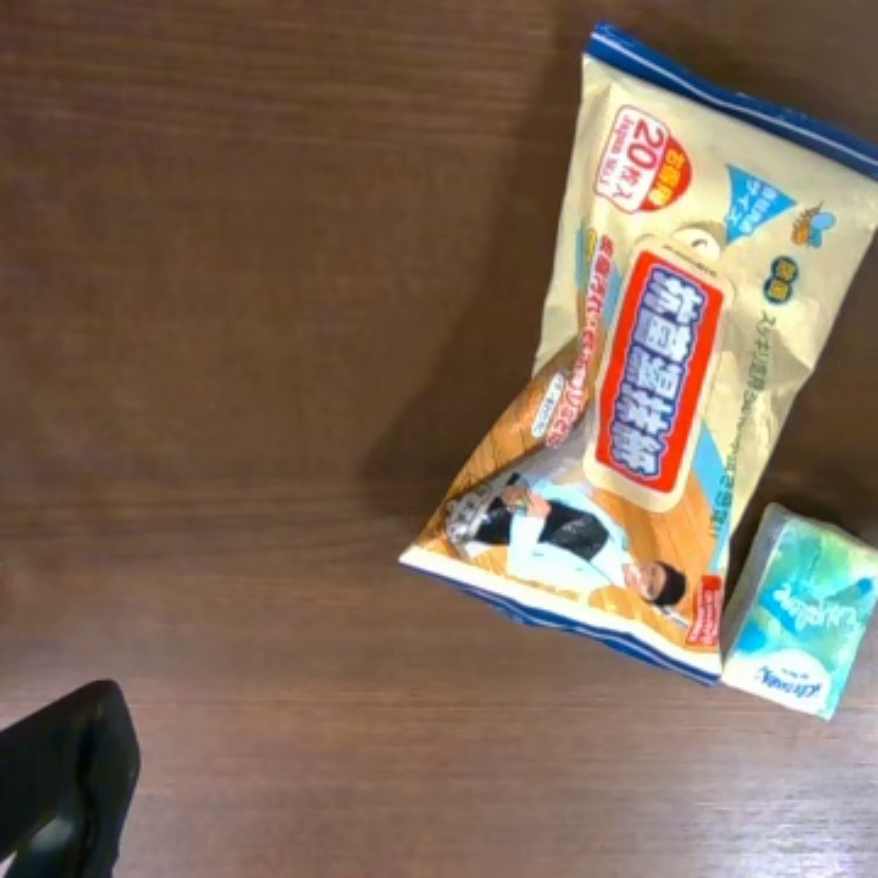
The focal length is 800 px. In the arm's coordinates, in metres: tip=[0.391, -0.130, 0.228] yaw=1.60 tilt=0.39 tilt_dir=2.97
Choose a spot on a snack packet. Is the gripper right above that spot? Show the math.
Snack packet: pixel (730, 198)
Spot straight below the gripper: (485, 494)
Gap right in the picture ≈ 0.094 m
Gap up in the picture ≈ 0.111 m
Picture right, in the arm's axes = (cos(yaw), sin(yaw)) = (cos(1.60), sin(1.60)) = (-0.029, 1.000)
Picture up, in the arm's axes = (-sin(yaw), cos(yaw)) = (-1.000, -0.029)
Move = gap right × picture right + gap up × picture up = 0.094 × (-0.029, 1.000) + 0.111 × (-1.000, -0.029) = (-0.114, 0.091) m
Goal = tip + move = (0.391, -0.130) + (-0.114, 0.091) = (0.277, -0.039) m
Distance to move = √((-0.114)² + 0.091²) = 0.146 m
Lined up (within 0.02 m)? 0.146 ≥ 0.02, so no
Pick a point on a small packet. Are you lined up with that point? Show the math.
Small packet: pixel (810, 584)
Spot straight below the gripper: (485, 494)
Gap right in the picture ≈ 0.131 m
Gap up in the picture ≈ -0.040 m
Picture right, in the arm's axes = (cos(yaw), sin(yaw)) = (cos(1.60), sin(1.60)) = (-0.029, 1.000)
Picture up, in the arm's axes = (-sin(yaw), cos(yaw)) = (-1.000, -0.029)
Move = gap right × picture right + gap up × picture up = 0.131 × (-0.029, 1.000) + (-0.040) × (-1.000, -0.029) = (0.036, 0.132) m
Goal = tip + move = (0.391, -0.130) + (0.036, 0.132) = (0.427, 0.002) m
Distance to move = √(0.036² + 0.132²) = 0.137 m
Lined up (within 0.02 m)? 0.137 ≥ 0.02, so no
